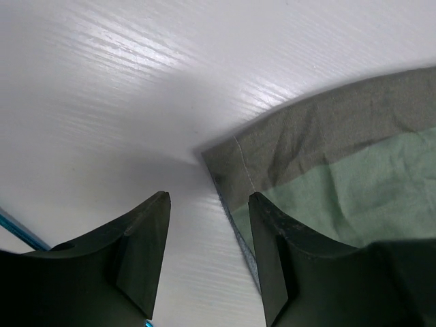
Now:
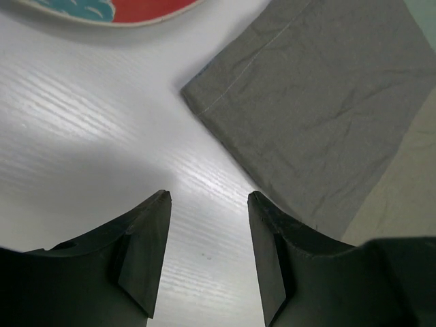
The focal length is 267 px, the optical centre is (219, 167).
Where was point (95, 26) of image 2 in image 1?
out of view
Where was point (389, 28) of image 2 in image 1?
out of view
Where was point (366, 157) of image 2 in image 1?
out of view
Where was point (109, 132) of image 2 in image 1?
[165, 39]
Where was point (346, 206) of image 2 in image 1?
out of view
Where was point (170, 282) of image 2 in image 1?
hidden
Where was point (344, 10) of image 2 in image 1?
out of view
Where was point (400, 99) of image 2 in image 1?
out of view
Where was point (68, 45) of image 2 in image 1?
out of view
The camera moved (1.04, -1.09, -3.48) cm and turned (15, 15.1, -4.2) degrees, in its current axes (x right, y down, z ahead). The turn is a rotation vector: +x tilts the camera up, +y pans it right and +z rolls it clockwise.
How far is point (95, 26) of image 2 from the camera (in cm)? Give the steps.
Match in image 1: out of view, so can't triangulate
Depth by eye ≈ 17.2 cm
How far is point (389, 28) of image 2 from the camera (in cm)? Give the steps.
Match in image 1: out of view, so can't triangulate
Depth by eye ≈ 29.9 cm
